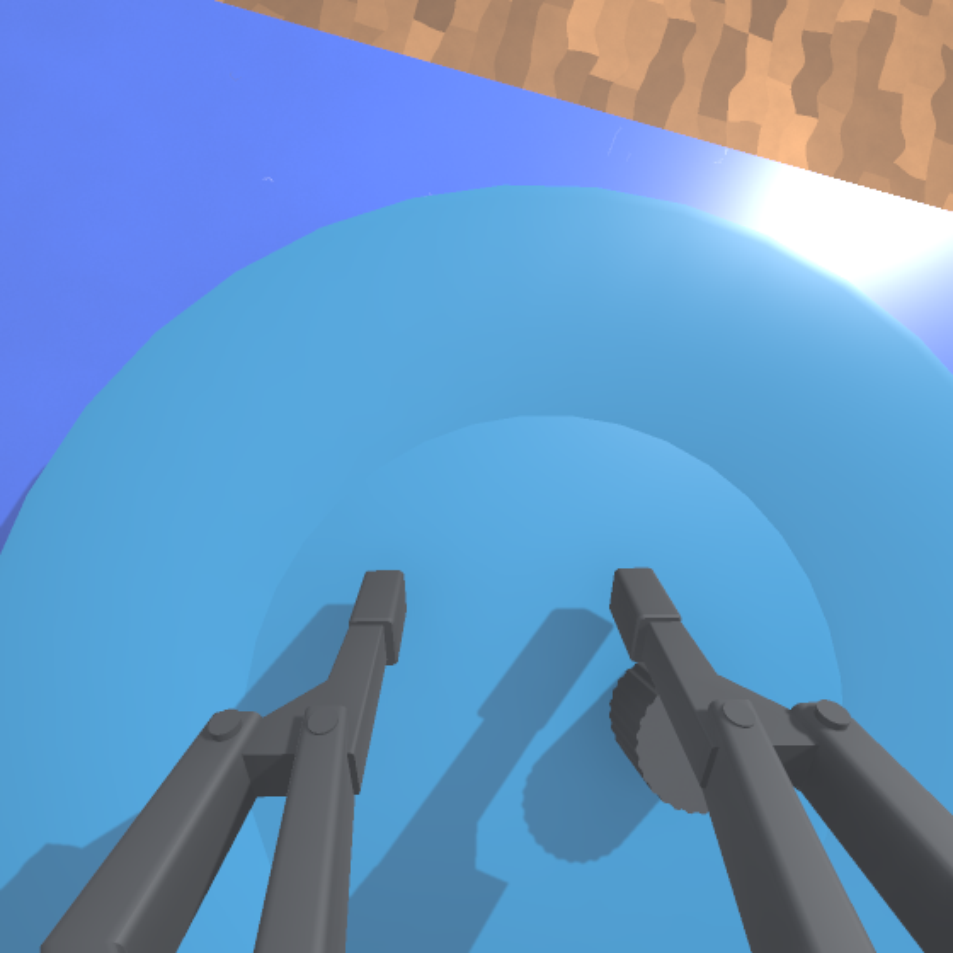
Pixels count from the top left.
To grasp point (x=179, y=154), the jaws have to slide left.
To grasp point (x=890, y=324), the jaws have to slide right.
To grasp point (x=215, y=443), the jaws have to slide left.
In the gripper's frame, point (x=215, y=443) sits relative to its pointing line, up or down, at 3 cm up.
